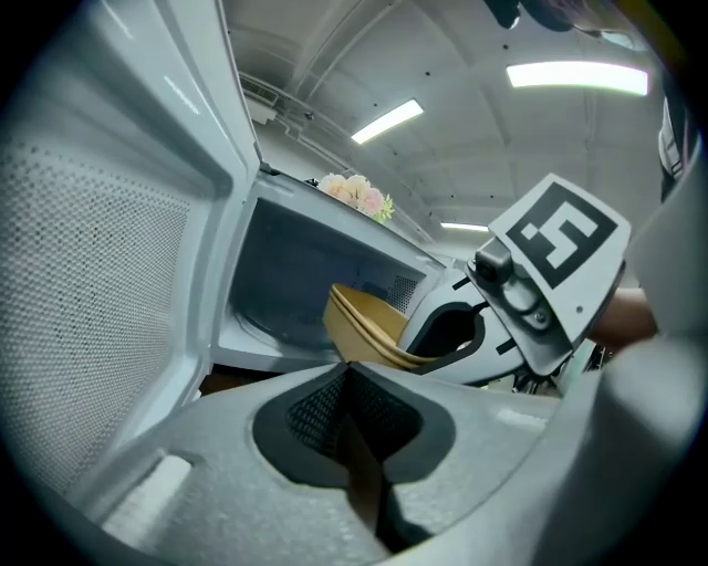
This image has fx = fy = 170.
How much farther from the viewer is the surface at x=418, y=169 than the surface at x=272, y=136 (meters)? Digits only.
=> 0.93
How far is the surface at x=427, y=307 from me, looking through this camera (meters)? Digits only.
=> 0.14
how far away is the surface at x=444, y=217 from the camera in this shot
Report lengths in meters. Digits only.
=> 4.31
